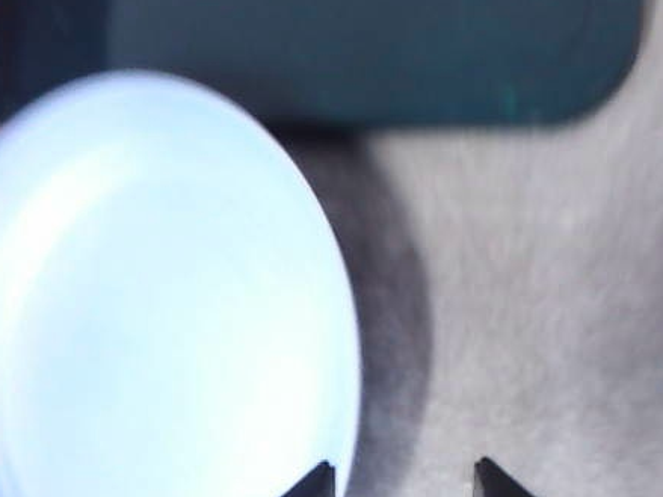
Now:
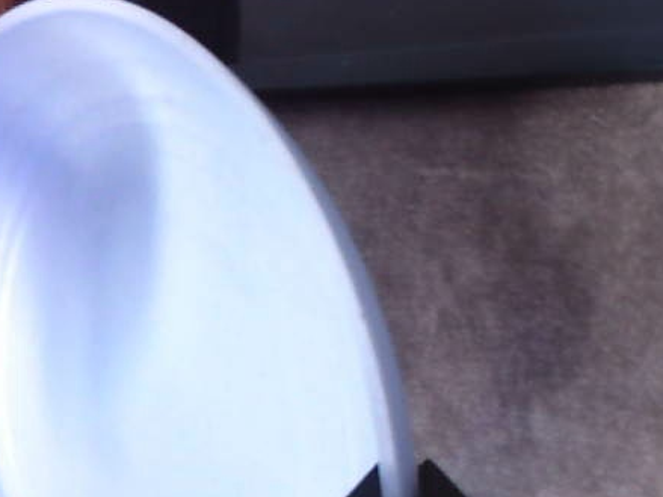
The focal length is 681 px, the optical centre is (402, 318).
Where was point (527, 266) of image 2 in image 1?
[366, 285]
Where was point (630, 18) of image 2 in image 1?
[445, 80]
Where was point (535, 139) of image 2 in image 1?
[372, 176]
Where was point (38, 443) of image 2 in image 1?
out of view
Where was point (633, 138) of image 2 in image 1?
[450, 178]
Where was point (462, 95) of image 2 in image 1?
[311, 136]
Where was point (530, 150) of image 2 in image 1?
[368, 185]
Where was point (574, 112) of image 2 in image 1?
[404, 155]
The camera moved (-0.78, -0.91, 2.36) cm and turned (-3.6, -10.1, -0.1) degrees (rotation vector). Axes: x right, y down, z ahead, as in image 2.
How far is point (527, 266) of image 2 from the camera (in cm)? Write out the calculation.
Same point in image 1: (366, 285)
Lens distortion: small
With the camera's turn undone = (366, 285) rotated by (3.6, 10.1, 0.1) degrees = (487, 242)
Disparity in x = 487 - 527 = -40 px
Pixels from centre = 487 - 402 = 85 px
Depth = (focal length * move right - pixels from centre * move ahead) / disparity = (681 * (-0.78) - 85 * 2.36) / (-40) = (-531.18 - 200.6) / (-40) = -731.78 / (-40) = 18.3 cm
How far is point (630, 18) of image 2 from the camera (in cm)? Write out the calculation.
Same point in image 1: (445, 80)
Lens distortion: small
With the camera's turn undone = (445, 80) rotated by (3.6, 10.1, 0.1) degrees = (571, 24)
Disparity in x = 571 - 630 = -59 px
Pixels from centre = 571 - 402 = 169 px
Depth = (focal length * move right - pixels from centre * move ahead) / disparity = (681 * (-0.78) - 169 * 2.36) / (-59) = (-531.18 - 398.84) / (-59) = -930.02 / (-59) = 15.8 cm
